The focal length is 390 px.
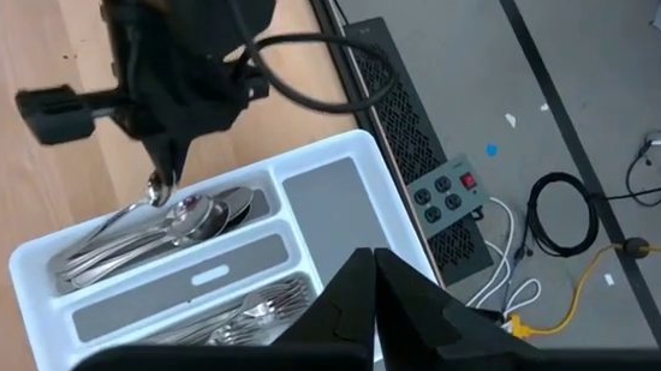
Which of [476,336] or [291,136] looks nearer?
[476,336]

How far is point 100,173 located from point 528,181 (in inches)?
58.75

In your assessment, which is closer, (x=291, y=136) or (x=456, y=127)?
(x=291, y=136)

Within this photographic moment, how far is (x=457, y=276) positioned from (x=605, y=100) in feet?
4.678

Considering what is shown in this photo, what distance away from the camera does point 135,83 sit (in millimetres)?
273

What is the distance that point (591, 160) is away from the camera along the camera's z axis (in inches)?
62.74

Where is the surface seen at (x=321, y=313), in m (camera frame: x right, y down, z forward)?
(-0.002, 0.023, 0.068)

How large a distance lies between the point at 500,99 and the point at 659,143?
763 mm

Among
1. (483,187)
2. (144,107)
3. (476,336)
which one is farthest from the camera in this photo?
(483,187)

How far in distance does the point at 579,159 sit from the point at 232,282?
1630mm

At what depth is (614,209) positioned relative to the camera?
1554 mm

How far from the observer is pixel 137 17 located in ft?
0.825

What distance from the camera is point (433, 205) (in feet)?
2.467

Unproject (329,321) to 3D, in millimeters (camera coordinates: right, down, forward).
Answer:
(0, 23, 65)

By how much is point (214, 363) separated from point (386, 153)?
47.6 centimetres

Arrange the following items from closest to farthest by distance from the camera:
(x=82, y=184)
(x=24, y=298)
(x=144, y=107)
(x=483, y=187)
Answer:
1. (x=144, y=107)
2. (x=24, y=298)
3. (x=82, y=184)
4. (x=483, y=187)

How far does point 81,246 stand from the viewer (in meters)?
0.405

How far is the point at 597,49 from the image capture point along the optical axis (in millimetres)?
1742

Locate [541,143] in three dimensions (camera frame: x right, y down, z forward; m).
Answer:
(0.853, -0.169, 1.568)

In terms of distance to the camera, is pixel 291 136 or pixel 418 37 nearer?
pixel 291 136

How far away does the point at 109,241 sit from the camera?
1.348ft

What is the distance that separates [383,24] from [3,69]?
2.280ft

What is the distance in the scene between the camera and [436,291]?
0.080m
